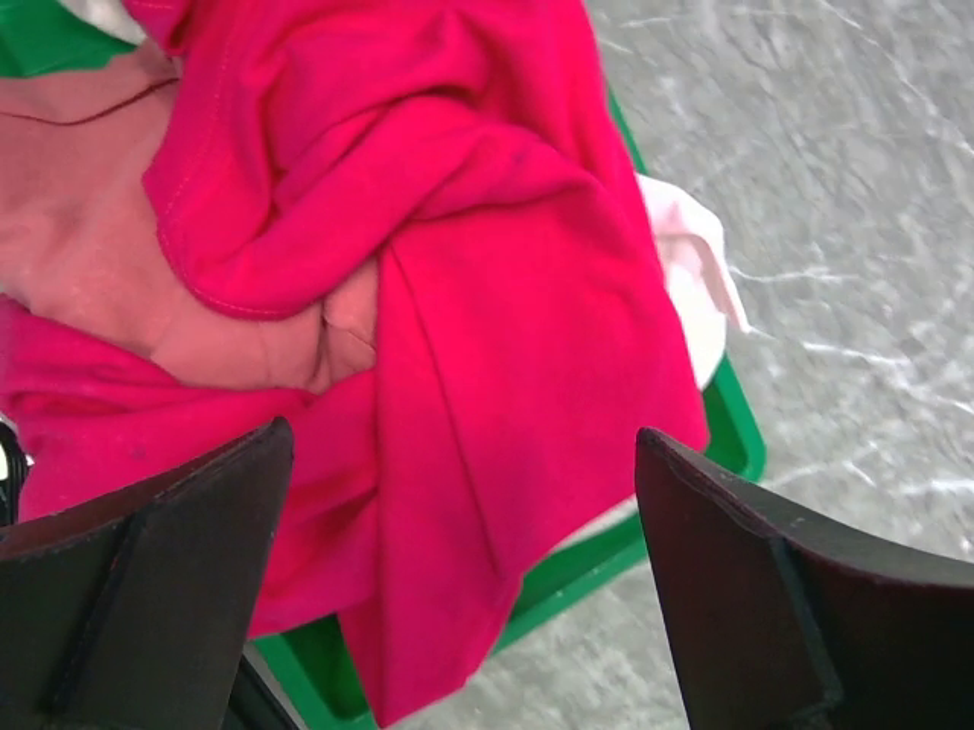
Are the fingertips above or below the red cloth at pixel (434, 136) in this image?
below

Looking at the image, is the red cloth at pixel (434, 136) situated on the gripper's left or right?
left

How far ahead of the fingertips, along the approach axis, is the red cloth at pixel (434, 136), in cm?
8.4 cm

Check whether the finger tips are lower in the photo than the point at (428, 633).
no

